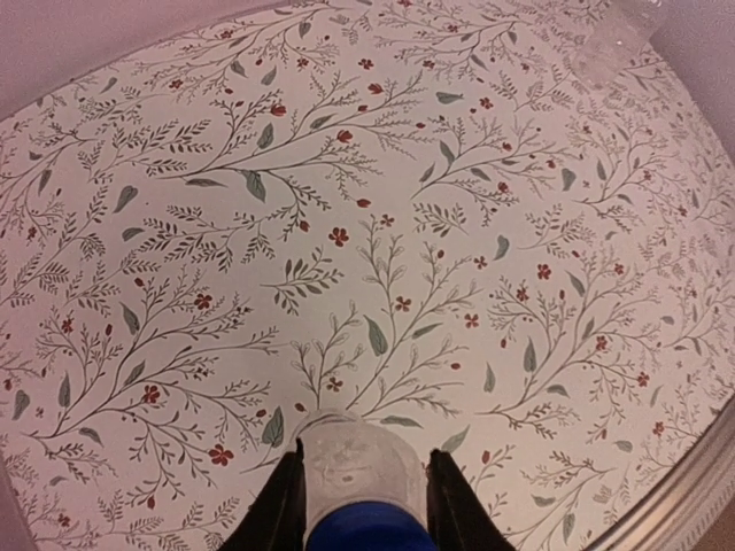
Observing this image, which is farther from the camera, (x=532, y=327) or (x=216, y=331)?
(x=532, y=327)

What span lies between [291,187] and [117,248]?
0.564 ft

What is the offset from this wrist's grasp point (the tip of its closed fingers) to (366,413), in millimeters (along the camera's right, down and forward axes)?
(2, 62, 204)

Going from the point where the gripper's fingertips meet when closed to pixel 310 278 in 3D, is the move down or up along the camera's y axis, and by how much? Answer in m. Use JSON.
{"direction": "up", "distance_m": 0.046}

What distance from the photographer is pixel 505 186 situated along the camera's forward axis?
1.225 ft

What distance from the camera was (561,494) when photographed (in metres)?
0.292

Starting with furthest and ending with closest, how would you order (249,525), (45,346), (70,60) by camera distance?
1. (70,60)
2. (45,346)
3. (249,525)

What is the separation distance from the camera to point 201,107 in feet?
1.181

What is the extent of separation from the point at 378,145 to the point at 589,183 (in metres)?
0.248

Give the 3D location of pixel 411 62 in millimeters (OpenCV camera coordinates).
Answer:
(55, -241, 408)

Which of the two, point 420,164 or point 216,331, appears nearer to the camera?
point 216,331

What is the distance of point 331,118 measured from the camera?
0.371m

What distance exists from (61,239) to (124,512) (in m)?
0.260

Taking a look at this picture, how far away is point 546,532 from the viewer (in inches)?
11.03

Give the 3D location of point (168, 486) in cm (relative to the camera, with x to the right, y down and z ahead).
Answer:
(-16.0, 17.6, 25.9)

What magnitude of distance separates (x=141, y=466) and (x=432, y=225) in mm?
331

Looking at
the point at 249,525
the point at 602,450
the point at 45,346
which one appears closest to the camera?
the point at 249,525

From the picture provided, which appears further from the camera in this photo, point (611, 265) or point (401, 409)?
point (611, 265)

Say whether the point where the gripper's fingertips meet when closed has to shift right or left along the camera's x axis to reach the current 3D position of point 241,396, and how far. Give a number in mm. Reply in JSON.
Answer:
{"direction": "left", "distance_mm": 97}

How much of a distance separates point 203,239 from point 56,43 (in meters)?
0.332

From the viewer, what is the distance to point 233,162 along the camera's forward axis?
1.134 feet

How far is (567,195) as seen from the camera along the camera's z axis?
382 millimetres

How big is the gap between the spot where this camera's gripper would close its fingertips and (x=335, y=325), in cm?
22.2

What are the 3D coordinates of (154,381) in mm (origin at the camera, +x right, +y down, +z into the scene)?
(-173, 91, 283)

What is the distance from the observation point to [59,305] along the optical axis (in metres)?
0.287

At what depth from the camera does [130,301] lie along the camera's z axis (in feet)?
0.979

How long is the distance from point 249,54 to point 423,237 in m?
0.286
